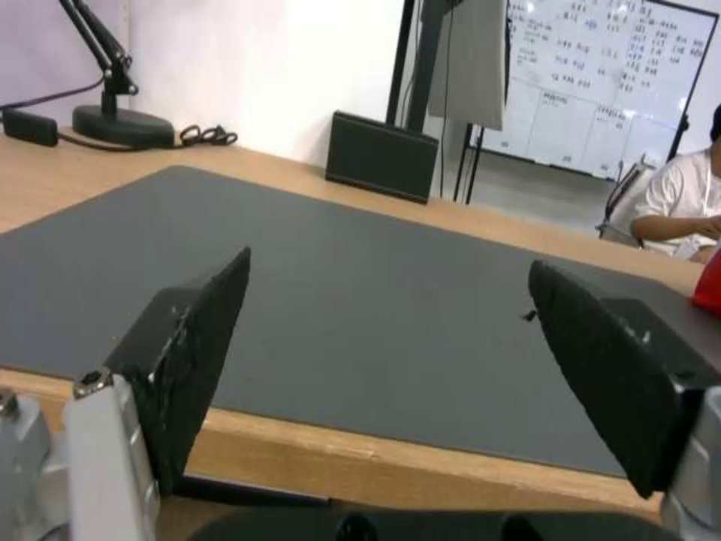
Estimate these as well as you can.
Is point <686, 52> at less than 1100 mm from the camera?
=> no
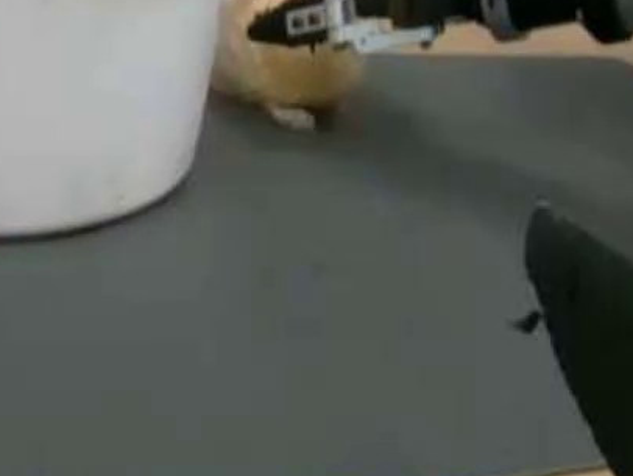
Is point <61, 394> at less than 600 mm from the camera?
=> yes
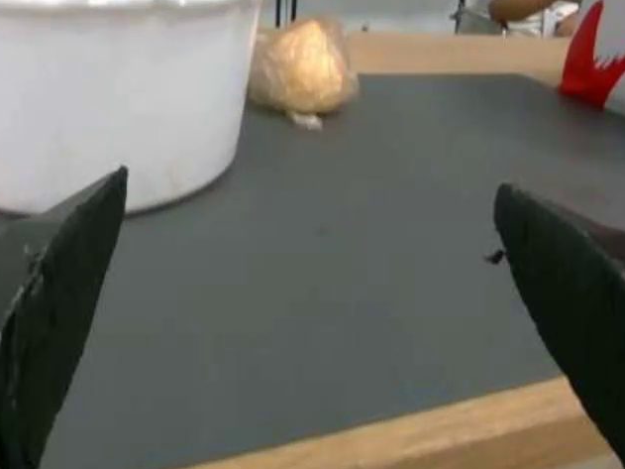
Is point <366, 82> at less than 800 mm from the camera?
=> yes
